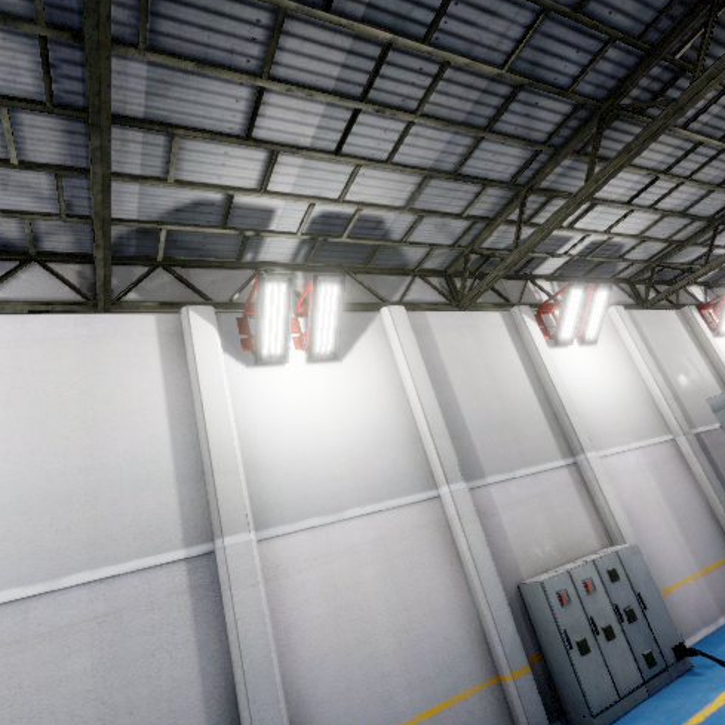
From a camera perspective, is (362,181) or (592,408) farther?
(592,408)

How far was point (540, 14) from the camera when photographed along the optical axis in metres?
6.28

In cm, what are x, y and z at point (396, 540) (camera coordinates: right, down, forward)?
(57, 302, 805)

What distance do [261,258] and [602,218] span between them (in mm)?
8279

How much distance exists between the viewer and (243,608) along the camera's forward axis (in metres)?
6.41

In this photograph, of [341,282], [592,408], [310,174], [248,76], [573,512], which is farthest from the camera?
[592,408]

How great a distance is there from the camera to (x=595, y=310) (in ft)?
41.0

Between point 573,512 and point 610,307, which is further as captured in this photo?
point 610,307

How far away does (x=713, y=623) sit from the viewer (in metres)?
10.3

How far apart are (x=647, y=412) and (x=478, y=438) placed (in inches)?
234

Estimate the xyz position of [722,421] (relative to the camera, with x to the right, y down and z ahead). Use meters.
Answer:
(8.10, 1.34, 10.83)

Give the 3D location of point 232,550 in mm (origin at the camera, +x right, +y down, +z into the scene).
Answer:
(-1850, 2664, 6665)

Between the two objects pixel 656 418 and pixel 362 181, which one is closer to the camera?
pixel 362 181

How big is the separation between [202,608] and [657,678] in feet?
25.7

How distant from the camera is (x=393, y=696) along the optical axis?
6.94 m

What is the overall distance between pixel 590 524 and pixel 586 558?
0.97 metres

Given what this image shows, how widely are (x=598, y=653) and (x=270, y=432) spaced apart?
660 cm

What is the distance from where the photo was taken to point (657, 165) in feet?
33.6

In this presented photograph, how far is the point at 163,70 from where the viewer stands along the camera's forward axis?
5.63 metres

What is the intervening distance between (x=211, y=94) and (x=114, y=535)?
595 cm

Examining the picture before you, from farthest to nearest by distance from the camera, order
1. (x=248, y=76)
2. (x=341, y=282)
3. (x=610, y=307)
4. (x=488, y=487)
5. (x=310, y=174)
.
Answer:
(x=610, y=307)
(x=488, y=487)
(x=341, y=282)
(x=310, y=174)
(x=248, y=76)

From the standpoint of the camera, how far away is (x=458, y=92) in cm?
710

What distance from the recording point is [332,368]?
908 centimetres
